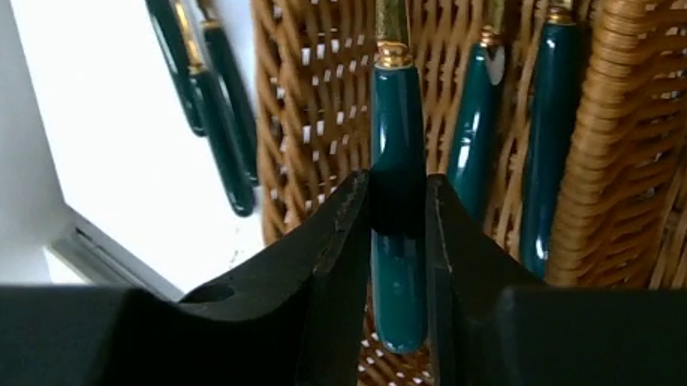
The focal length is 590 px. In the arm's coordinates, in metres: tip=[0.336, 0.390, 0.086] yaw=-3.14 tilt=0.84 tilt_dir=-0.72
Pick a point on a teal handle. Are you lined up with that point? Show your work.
Teal handle: at (397, 190)
Going straight down, the gripper lands at: (508, 128)
Error right in the image: about 0.007 m (as if seen from straight overhead; perspective puts the point's pixel left of the landing spot)
Error up in the image: about 0.005 m (as if seen from straight overhead; perspective puts the point's pixel below the landing spot)
Image right, in the arm's axes = (cos(yaw), sin(yaw)) = (cos(-3.14), sin(-3.14)) = (-1.000, -0.002)
Image up, in the arm's axes = (-sin(yaw), cos(yaw)) = (0.002, -1.000)
Move = error right * image right + error up * image up = 0.007 * (-1.000, -0.002) + 0.005 * (0.002, -1.000) = (-0.007, -0.005) m
Target = tip + move = (0.336, 0.390) + (-0.007, -0.005) = (0.329, 0.385) m
Distance to move = sqrt((-0.007)^2 + (-0.005)^2) = 0.009 m
Lined up (within 0.02 m)? 0.009 < 0.02, so yes
